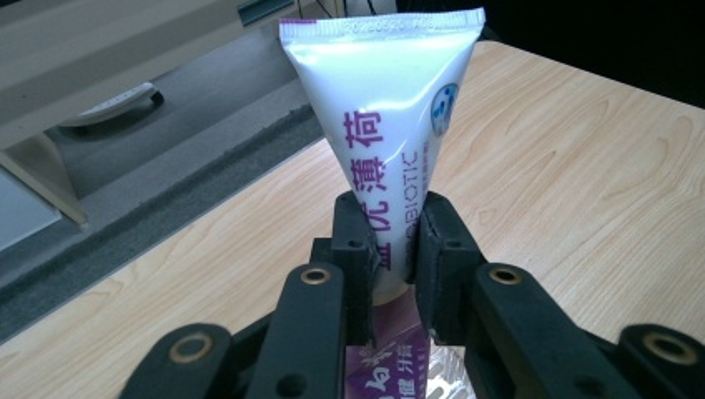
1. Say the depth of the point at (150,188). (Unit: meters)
1.297
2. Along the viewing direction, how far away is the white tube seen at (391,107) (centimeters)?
7.4
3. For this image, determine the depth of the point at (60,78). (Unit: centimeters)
99.4
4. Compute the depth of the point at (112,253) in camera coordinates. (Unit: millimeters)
1135
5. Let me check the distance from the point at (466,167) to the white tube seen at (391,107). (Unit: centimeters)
27.8
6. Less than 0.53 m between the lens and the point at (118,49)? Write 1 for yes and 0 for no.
0
